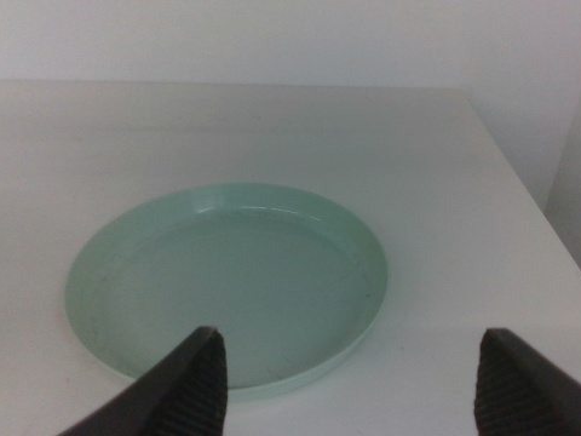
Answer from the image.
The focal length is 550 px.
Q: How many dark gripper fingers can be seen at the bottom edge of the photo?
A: There are two dark gripper fingers in view.
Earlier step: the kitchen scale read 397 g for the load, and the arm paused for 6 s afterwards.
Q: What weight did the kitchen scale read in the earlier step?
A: 397 g
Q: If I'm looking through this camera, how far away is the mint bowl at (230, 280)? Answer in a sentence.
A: I'd say 34.5 cm.
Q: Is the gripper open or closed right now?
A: The gripper is open, with a wide gap between its fingers.
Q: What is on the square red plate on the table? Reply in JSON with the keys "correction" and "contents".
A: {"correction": "The plate is round and pale green, not square and red.", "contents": "nothing"}
